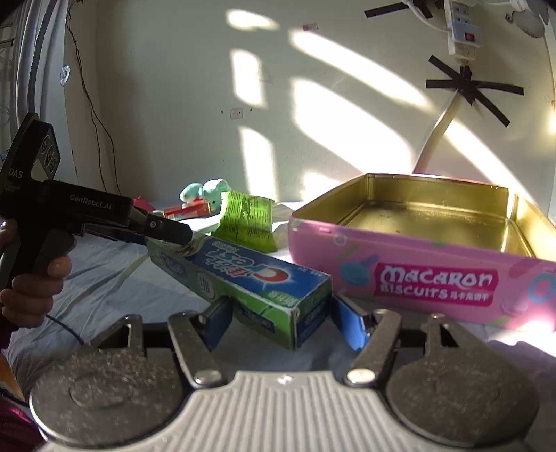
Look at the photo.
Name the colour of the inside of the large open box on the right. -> Gold or yellowish-brown
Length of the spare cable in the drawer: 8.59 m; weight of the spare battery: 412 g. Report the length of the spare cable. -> 8.59 m
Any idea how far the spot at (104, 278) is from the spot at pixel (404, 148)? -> 58.8 centimeters
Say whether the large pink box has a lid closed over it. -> No, it's open
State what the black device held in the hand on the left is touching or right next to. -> The dark blue and green box
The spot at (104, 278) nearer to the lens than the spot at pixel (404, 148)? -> Yes
